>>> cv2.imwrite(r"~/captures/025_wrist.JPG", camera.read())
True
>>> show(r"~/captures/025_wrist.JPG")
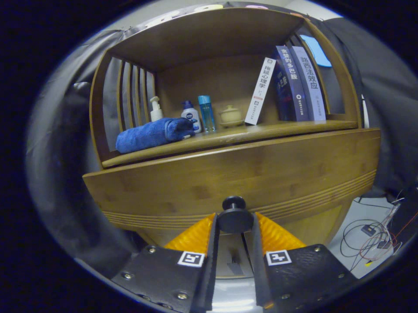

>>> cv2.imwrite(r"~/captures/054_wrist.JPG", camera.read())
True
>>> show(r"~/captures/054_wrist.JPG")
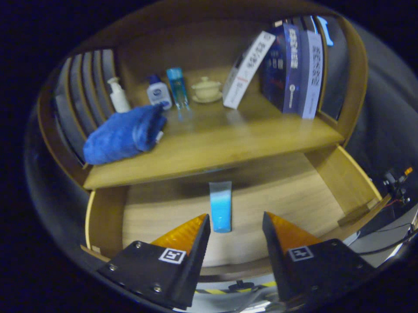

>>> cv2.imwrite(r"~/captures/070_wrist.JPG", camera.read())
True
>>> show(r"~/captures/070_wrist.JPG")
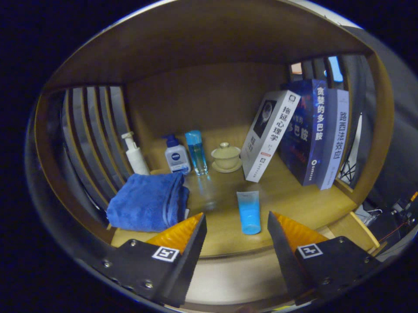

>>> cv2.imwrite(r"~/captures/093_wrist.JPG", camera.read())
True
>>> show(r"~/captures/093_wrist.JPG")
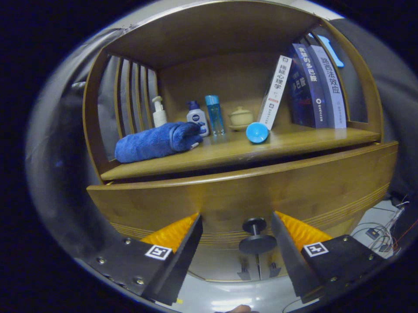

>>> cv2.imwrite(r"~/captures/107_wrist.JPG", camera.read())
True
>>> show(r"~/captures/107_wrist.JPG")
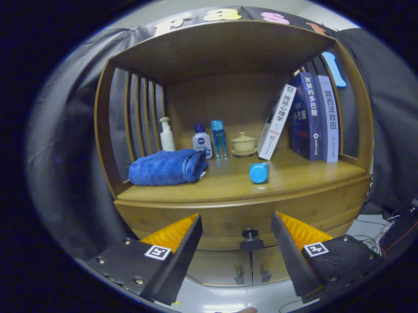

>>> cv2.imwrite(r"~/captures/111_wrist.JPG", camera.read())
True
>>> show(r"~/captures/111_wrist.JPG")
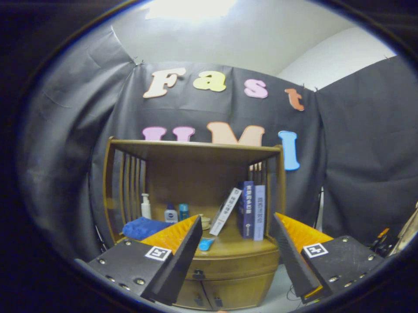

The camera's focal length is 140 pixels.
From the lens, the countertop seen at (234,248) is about 37.3 centimetres away.
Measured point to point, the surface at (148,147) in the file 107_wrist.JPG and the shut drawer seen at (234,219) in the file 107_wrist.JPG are 33.7 centimetres apart.
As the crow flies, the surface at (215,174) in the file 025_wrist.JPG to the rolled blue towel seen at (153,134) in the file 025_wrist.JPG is 18.4 centimetres.
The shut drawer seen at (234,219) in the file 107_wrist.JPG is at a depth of 19.7 centimetres.
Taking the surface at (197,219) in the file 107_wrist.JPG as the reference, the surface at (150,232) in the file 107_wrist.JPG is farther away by 10.6 centimetres.
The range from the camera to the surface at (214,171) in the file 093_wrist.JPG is 17.0 centimetres.
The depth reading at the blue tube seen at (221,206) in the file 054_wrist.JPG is 24.4 centimetres.
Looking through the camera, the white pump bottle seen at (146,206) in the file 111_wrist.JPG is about 55.7 centimetres away.
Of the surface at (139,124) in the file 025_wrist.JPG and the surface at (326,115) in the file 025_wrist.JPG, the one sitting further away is the surface at (139,124) in the file 025_wrist.JPG.
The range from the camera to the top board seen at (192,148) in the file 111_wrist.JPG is 41.8 centimetres.
